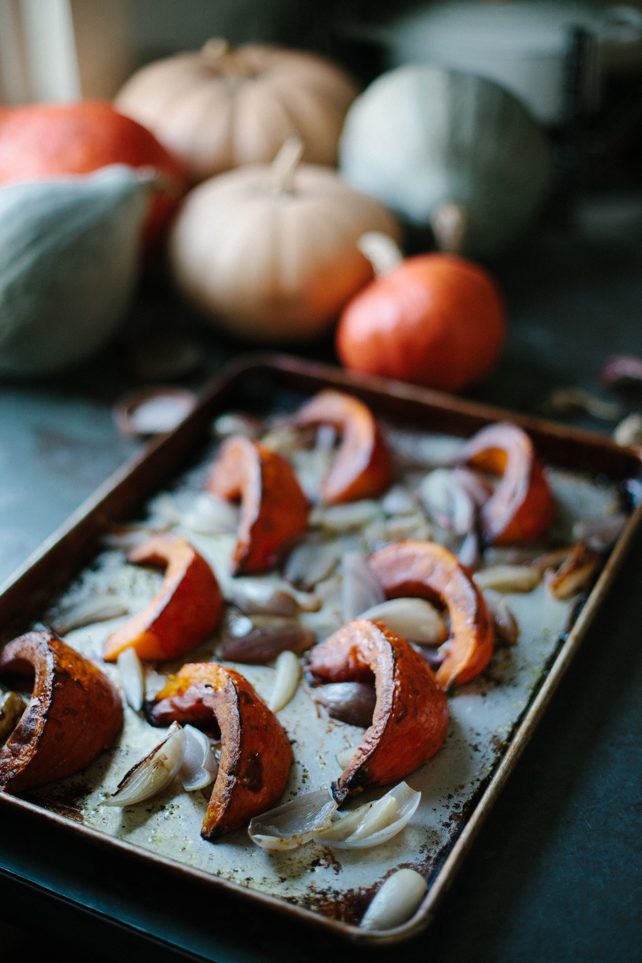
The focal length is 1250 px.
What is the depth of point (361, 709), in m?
0.65
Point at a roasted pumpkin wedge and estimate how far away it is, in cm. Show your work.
Location: (393, 707)
Opposite edges: (360, 618), (402, 778)
Apparent span = √((402 - 360)² + (778 - 618)²) = 165 px
Physical span ≈ 8.2 cm
Distance from the camera = focal length × physical span / apparent span = 1250 × 8.2 / 165 = 62.1 cm
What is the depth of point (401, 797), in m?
0.61
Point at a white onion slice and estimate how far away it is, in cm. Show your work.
Location: (380, 815)
Opposite edges: (324, 845), (421, 796)
Apparent span = √((421 - 324)² + (845 - 796)²) = 109 px
Physical span ≈ 5.2 cm
Distance from the camera = focal length × physical span / apparent span = 1250 × 5.2 / 109 = 59.6 cm
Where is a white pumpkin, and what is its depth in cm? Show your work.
Location: (239, 105)
Opposite edges: (116, 105), (348, 105)
Apparent span = 348 - 116 = 232 px
Physical span ≈ 19.6 cm
Distance from the camera = focal length × physical span / apparent span = 1250 × 19.6 / 232 = 105.6 cm
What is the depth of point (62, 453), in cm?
85.0
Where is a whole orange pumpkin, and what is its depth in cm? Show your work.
Location: (424, 323)
Opposite edges: (338, 336), (503, 313)
Apparent span = √((503 - 338)² + (336 - 313)²) = 167 px
Physical span ≈ 11.8 cm
Distance from the camera = focal length × physical span / apparent span = 1250 × 11.8 / 167 = 88.3 cm
